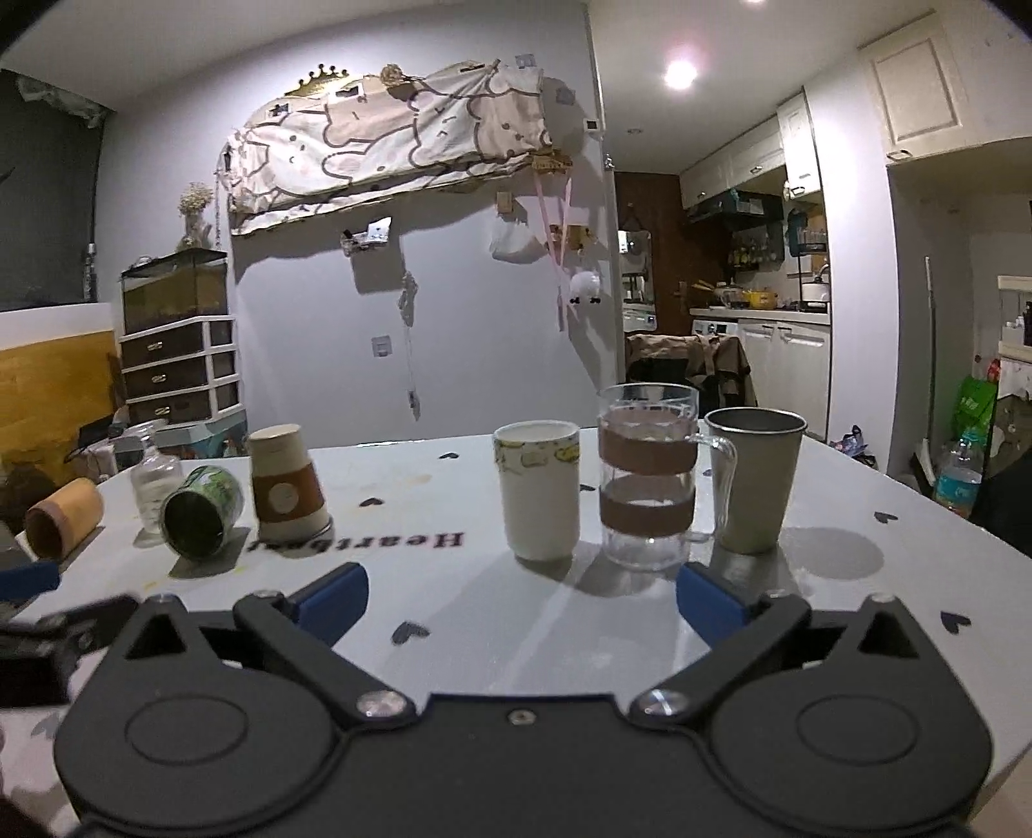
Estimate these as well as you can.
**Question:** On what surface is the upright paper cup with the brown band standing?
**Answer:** A white tabletop with dark hearts

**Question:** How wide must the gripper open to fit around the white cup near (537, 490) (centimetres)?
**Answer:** Approx. 5.7 cm.

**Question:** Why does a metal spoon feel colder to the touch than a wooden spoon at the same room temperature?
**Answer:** Metal conducts heat away from the skin more quickly than wood does.

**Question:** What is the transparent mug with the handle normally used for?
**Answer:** Holding drinks

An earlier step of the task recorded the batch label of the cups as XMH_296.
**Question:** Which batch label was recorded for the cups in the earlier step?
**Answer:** The batch label recorded for the cups was XMH_296.

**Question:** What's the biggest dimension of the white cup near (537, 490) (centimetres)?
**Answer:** Approx. 11.0 cm.

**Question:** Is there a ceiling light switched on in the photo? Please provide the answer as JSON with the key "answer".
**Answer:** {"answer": "yes"}

